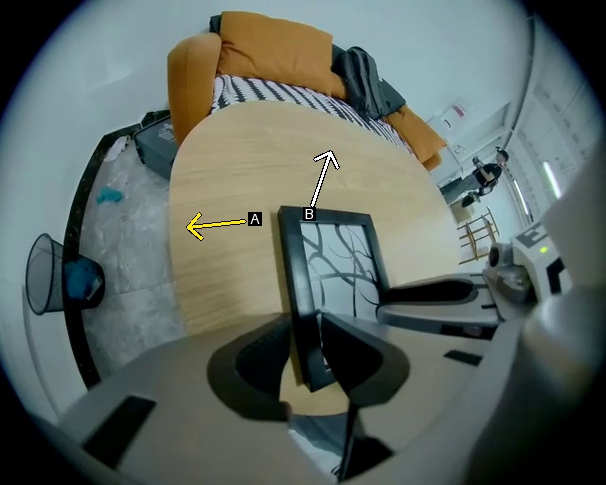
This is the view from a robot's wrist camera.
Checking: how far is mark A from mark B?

Approximately 20.6cm

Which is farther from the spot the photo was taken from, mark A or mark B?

Mark B

